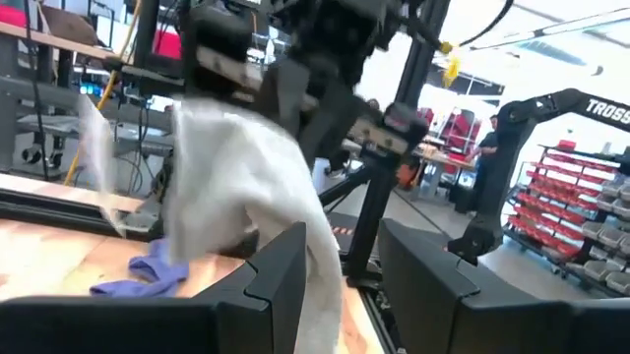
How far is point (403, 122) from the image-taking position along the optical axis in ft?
0.806

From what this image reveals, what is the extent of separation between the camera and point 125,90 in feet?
3.114

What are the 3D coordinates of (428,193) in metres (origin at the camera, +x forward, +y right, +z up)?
(4.492, 1.569, -0.187)

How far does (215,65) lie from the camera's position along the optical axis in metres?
0.224

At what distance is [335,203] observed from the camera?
62.8 cm

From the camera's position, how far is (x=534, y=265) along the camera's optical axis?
324.0 centimetres

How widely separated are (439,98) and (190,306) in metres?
5.231

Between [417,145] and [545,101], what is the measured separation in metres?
0.480

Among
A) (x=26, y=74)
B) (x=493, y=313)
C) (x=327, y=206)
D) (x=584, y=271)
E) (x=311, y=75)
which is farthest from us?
(x=584, y=271)

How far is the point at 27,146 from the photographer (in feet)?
7.309

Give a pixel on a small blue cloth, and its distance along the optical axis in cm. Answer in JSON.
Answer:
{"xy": [148, 275], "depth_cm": 47.5}

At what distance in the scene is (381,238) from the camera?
0.340 ft

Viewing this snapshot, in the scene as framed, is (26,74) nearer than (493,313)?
No

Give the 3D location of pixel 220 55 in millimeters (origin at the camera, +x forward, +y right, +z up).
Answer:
(220, -68, 86)

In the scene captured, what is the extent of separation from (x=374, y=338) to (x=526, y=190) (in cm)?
414.0

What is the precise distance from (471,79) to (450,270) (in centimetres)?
535.0

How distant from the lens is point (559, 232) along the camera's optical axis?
325.8 centimetres

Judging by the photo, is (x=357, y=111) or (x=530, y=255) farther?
(x=530, y=255)
